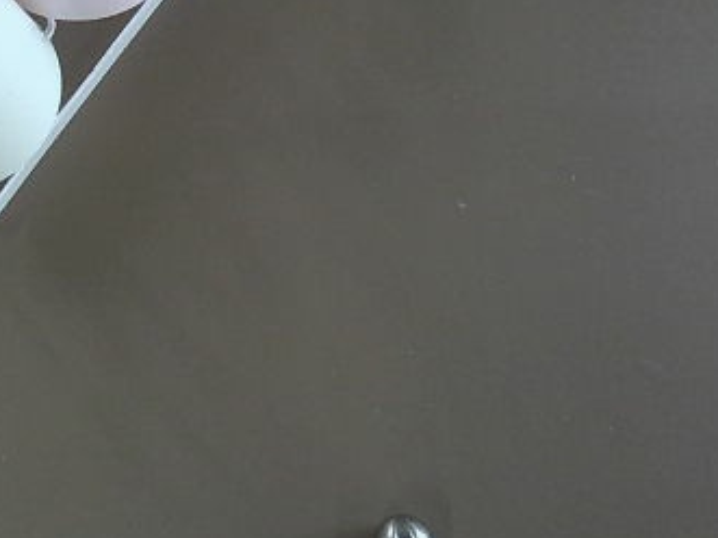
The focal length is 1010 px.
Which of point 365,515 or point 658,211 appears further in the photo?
point 658,211

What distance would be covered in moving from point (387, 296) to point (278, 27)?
0.422 ft

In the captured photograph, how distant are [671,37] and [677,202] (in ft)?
0.248

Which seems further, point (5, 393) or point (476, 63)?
point (476, 63)

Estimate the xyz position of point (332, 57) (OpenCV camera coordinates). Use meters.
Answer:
(-0.011, -0.094, 0.445)

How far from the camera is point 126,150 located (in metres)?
0.430

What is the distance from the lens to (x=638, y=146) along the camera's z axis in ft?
1.506

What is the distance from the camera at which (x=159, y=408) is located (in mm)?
423

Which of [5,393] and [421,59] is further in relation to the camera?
[421,59]

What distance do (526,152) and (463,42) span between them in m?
0.057

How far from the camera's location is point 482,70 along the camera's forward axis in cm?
45.3

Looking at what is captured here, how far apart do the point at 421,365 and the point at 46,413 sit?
159 mm

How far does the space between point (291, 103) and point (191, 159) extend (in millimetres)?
51

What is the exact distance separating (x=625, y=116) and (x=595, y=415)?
0.132m

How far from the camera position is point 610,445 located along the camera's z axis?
44.5 cm

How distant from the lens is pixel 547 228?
450 millimetres

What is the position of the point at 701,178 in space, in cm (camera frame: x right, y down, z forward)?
(15.1, -4.1, 46.1)

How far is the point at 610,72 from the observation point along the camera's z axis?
46.0cm

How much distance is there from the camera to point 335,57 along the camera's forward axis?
1.461 ft

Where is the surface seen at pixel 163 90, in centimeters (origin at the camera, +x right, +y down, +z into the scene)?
(-8.6, -7.9, 43.4)

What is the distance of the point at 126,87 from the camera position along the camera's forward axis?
43.3 centimetres
